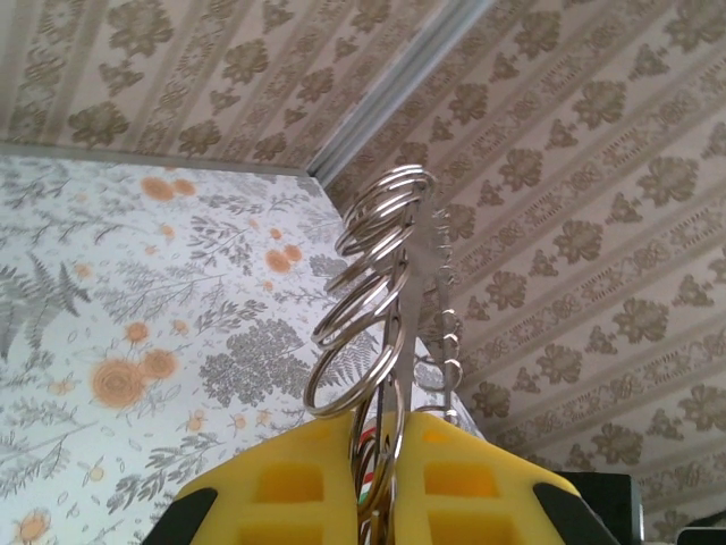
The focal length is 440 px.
From this vantage point, how far off is the surface at (621, 139)?
A) 2186 mm B) 611 mm C) 4133 mm D) 1156 mm
Answer: B)
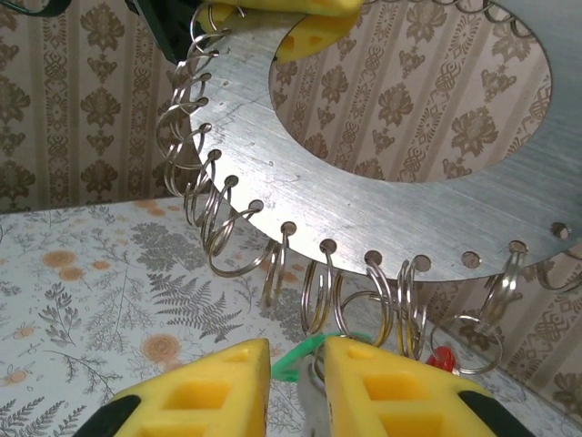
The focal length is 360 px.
From this vantage point, how far off is the surface at (87, 171)?
A) 684 mm B) 174 mm C) 1357 mm D) 345 mm
Answer: A)
